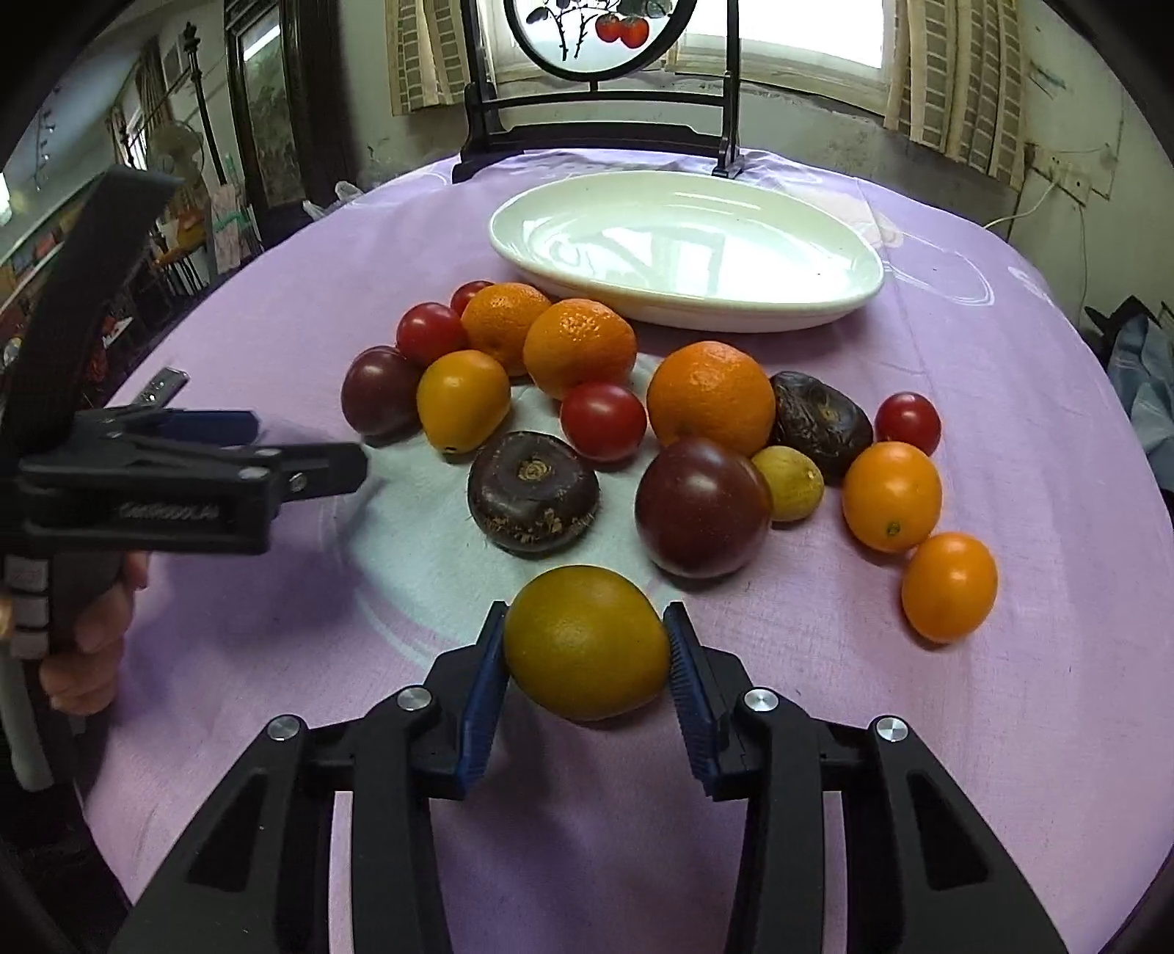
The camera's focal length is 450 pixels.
need width of the yellow-green fruit
Round it. Answer in a sentence.
Answer: A grasp on the yellow-green fruit requires a jaw opening of about 4 cm.
Is the empty white oval dish farther from the camera than the yellow-green fruit, or is it the other way around? Answer in a sentence.
Answer: Comparing how far the empty white oval dish and the yellow-green fruit are from the camera, the farther is the empty white oval dish.
